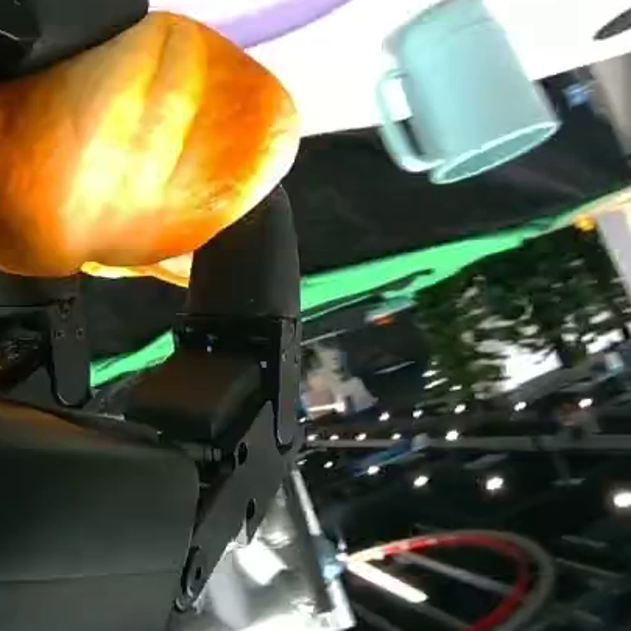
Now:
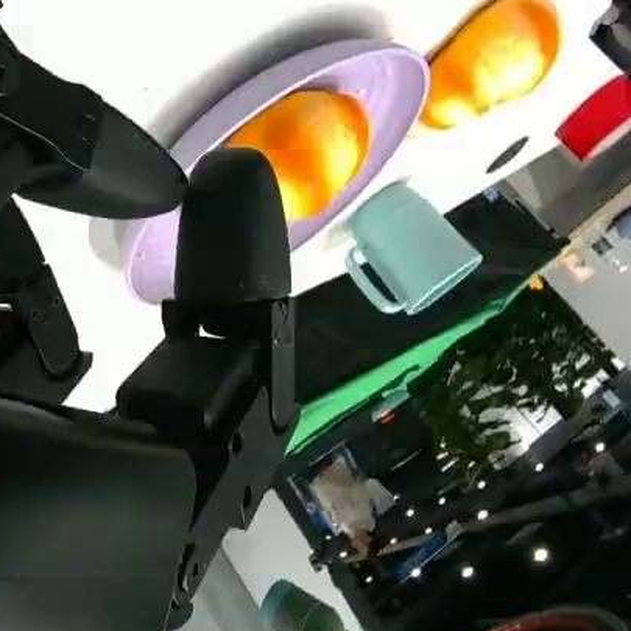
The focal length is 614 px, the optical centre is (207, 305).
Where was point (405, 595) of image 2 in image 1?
[357, 487]
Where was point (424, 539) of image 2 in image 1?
[390, 443]
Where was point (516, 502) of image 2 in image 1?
[487, 432]
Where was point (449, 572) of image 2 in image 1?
[403, 477]
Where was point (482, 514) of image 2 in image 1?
[451, 435]
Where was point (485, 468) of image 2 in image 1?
[468, 394]
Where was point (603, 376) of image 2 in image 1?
[615, 337]
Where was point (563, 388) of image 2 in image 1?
[570, 338]
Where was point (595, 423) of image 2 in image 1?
[589, 379]
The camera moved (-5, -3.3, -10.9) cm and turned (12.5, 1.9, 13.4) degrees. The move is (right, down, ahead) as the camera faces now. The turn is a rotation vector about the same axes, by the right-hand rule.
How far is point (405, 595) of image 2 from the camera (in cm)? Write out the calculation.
In image 1: (357, 487)
Lens distortion: small
With the camera's turn undone = (357, 487) rotated by (-12.5, -1.9, -13.4) degrees = (405, 599)
Shift in y = 599 - 595 = 4 px, too small to triangulate
Depth by eye ≈ 466.7 cm
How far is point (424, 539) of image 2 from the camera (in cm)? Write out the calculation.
In image 1: (390, 443)
Lens distortion: small
With the camera's turn undone = (390, 443) rotated by (-12.5, -1.9, -13.4) degrees = (424, 541)
Shift in y = 541 - 539 = 2 px, too small to triangulate
Depth by eye ≈ 466.4 cm
